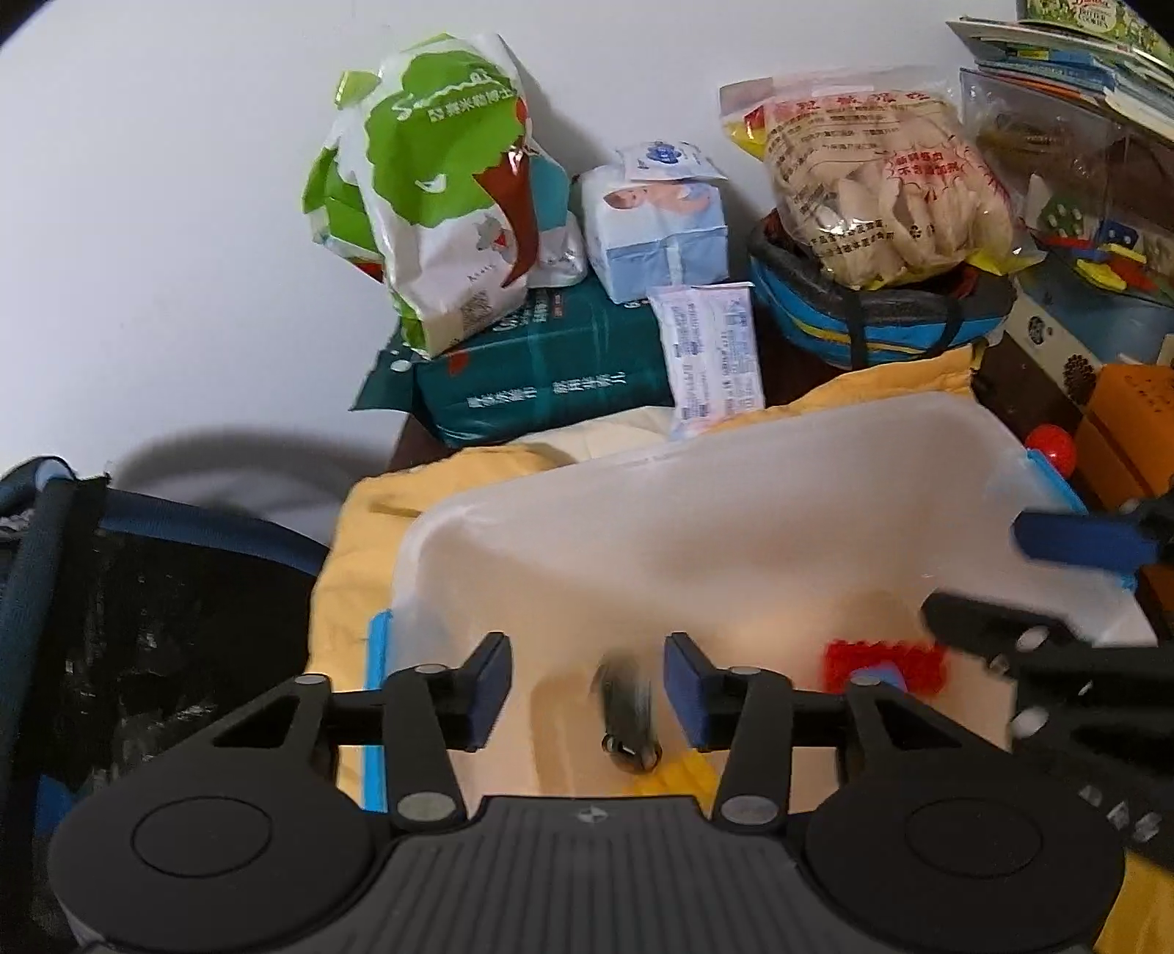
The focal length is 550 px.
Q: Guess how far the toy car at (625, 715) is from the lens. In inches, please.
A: around 11 inches
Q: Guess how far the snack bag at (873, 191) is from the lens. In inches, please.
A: around 13 inches
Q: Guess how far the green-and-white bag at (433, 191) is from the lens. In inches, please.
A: around 13 inches
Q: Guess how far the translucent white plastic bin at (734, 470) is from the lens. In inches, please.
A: around 9 inches
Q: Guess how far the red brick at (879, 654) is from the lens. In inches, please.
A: around 10 inches
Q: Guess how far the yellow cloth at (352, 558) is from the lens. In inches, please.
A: around 16 inches
